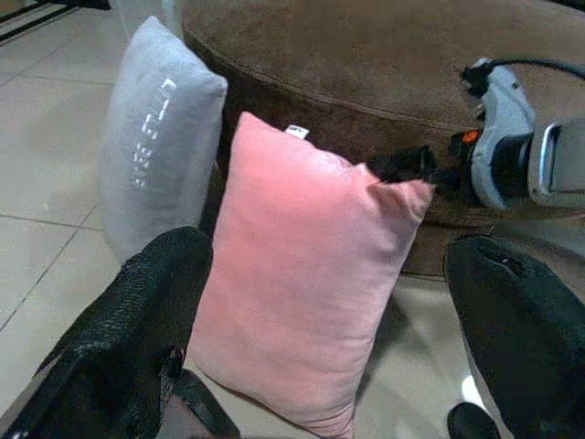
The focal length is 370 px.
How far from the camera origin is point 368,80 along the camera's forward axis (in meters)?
0.414

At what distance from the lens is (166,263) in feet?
0.241

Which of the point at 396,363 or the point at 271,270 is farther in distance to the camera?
the point at 396,363

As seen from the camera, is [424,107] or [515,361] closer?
[515,361]

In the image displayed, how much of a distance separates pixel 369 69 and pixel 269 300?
0.292 meters

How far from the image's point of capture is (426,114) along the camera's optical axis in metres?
0.403

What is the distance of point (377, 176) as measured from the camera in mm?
402

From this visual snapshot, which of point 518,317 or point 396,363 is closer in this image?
point 518,317

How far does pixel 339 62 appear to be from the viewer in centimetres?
42.5

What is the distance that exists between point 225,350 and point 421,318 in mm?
355

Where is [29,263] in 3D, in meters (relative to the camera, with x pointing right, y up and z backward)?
(-0.513, -0.086, -0.707)

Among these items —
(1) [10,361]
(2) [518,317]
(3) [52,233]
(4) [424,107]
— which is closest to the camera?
(2) [518,317]

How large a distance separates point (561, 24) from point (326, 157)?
0.335 m

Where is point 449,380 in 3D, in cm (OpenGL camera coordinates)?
(24.0, -25.8, -59.4)

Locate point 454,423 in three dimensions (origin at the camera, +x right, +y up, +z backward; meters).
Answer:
(0.224, -0.293, -0.533)

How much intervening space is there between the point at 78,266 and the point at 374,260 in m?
0.582

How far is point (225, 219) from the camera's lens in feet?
1.600

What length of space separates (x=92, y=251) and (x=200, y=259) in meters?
0.746

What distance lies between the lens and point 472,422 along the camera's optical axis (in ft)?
1.704

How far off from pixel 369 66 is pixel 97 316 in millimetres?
416

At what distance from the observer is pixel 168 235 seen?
0.278 ft

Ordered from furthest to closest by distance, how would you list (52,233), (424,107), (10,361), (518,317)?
(52,233)
(10,361)
(424,107)
(518,317)

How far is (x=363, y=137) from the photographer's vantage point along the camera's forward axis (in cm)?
44.5
